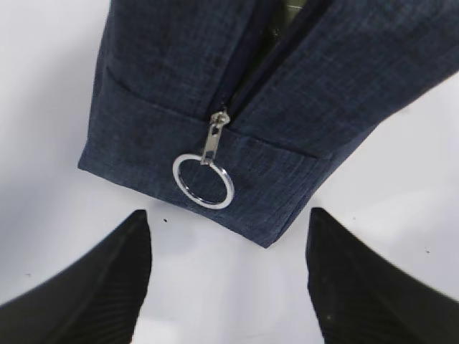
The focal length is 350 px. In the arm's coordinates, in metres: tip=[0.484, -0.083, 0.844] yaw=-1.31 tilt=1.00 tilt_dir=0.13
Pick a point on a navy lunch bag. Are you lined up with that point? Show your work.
Navy lunch bag: at (286, 94)
Going straight down, the gripper lands at: (193, 291)
Error right in the image ≈ 0.016 m
Error up in the image ≈ 0.042 m
Image right, in the arm's axes = (cos(yaw), sin(yaw)) = (cos(-1.31), sin(-1.31)) = (0.258, -0.966)
Image up, in the arm's axes = (-sin(yaw), cos(yaw)) = (0.966, 0.258)
Move = error right · image right + error up · image up = 0.016 · (0.258, -0.966) + 0.042 · (0.966, 0.258) = (0.045, -0.005) m
Goal = tip + move = (0.484, -0.083) + (0.045, -0.005) = (0.529, -0.088) m
Length of the move = √(0.045² + (-0.005)²) = 0.045 m
Lined up (within 0.02 m)? 0.045 ≥ 0.02, so no
